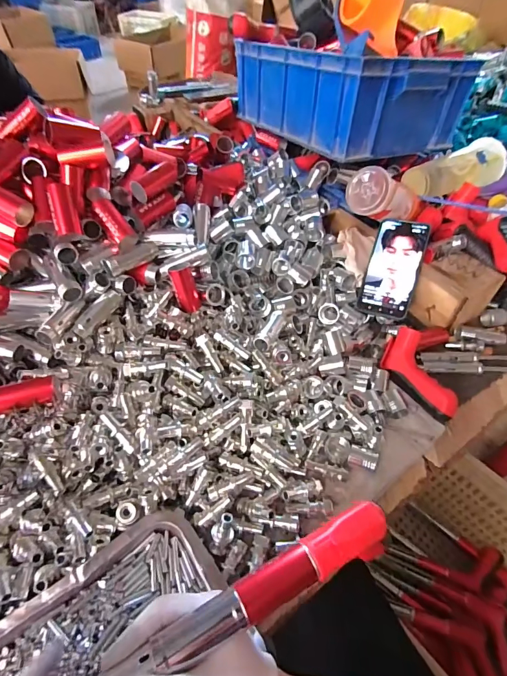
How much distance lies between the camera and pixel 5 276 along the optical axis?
45.1 cm

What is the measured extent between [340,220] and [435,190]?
18.9cm

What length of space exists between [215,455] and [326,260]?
1.135 ft

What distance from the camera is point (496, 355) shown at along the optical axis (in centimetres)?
56.2

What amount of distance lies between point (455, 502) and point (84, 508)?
84.3 centimetres

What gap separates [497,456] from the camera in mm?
966

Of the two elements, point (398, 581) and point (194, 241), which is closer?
point (194, 241)

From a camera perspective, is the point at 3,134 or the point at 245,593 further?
the point at 3,134

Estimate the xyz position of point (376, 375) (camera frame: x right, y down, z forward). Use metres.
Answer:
(0.173, 0.053, 0.512)

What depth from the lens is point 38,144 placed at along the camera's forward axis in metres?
0.47

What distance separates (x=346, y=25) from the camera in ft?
1.88

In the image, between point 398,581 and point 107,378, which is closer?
point 107,378

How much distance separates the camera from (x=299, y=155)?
746 mm

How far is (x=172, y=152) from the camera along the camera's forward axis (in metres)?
0.64

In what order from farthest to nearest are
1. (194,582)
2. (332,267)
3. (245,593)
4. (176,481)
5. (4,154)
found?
(332,267) > (4,154) > (176,481) > (194,582) > (245,593)

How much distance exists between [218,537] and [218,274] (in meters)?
0.33

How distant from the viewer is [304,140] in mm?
680

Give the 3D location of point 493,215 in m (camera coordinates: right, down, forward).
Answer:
(0.402, -0.205, 0.610)

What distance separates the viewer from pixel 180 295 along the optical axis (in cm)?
47.6

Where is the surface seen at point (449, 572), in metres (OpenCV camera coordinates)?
(0.432, 0.516, 0.800)

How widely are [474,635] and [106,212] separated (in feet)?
3.25

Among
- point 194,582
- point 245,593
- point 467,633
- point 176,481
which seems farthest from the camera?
point 467,633

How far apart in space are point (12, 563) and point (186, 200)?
0.52 metres
